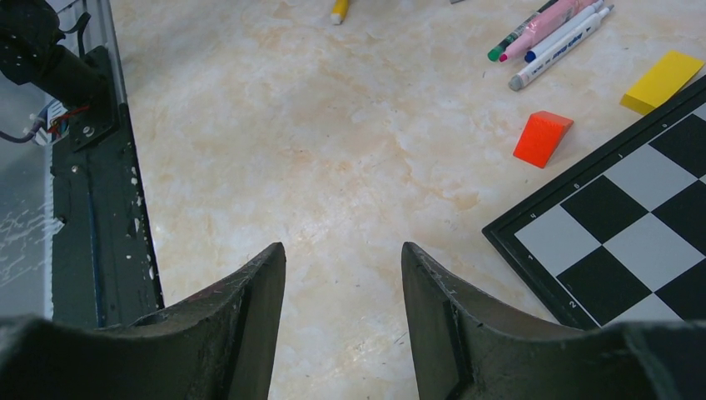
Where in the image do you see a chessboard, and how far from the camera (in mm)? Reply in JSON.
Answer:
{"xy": [617, 242], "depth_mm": 220}

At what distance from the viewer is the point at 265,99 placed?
40.1 centimetres

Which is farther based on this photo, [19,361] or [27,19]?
[27,19]

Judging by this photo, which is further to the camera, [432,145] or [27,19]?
[27,19]

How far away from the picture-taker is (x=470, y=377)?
0.221ft

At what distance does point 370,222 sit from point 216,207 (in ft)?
0.531

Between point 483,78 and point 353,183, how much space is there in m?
0.151

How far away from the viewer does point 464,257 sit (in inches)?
10.45

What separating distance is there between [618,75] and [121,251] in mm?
486

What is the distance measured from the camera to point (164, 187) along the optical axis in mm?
394

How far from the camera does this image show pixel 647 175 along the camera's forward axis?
0.230m

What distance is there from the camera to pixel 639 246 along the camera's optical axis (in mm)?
215

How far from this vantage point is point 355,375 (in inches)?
10.04

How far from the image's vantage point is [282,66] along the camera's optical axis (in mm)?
416

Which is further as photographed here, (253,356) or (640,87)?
(640,87)

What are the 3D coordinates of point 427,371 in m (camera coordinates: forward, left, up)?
(0.102, -0.021, -0.048)

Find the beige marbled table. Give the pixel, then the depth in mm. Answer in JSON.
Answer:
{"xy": [333, 150], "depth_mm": 343}

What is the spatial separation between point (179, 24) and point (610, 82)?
54.7 centimetres

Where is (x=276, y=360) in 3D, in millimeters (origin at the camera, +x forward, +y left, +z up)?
(277, 59, -122)
